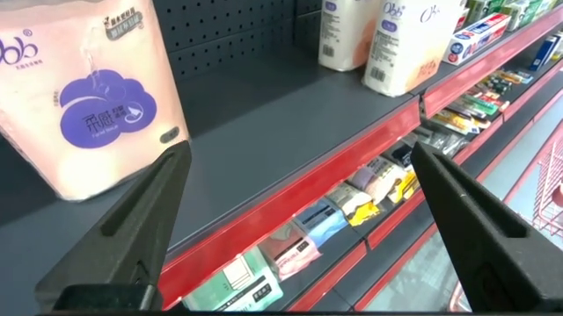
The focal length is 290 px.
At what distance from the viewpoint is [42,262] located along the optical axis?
0.264m

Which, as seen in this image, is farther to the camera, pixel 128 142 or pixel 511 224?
pixel 128 142

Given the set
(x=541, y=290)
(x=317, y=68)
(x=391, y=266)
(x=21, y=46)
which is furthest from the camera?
(x=391, y=266)

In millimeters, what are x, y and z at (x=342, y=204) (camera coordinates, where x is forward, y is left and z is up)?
(770, -163, -109)

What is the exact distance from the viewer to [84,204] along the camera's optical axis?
31.1 cm

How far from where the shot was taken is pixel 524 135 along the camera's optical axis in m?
1.786

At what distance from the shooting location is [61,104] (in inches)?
9.92

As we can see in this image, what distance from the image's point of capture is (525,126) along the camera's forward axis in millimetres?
1653

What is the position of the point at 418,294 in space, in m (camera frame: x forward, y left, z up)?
(1.134, -0.541, -0.520)

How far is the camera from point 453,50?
52.2 centimetres

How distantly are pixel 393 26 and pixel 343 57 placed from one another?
12.2 centimetres

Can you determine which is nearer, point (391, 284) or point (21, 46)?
point (21, 46)

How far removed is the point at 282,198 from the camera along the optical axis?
0.324 meters

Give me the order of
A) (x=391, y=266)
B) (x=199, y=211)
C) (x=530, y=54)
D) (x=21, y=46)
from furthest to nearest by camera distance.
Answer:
1. (x=530, y=54)
2. (x=391, y=266)
3. (x=199, y=211)
4. (x=21, y=46)

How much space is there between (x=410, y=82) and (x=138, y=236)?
1.511 feet

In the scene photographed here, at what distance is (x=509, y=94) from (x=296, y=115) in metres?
1.257

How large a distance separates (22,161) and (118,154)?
0.567ft

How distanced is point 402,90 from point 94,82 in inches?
16.00

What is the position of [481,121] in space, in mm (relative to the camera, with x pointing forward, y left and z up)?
(1077, -754, 160)

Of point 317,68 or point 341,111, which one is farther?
point 317,68

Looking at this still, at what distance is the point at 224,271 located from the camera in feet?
1.947

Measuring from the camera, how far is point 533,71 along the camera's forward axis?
1359 mm

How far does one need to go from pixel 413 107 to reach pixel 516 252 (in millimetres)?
417
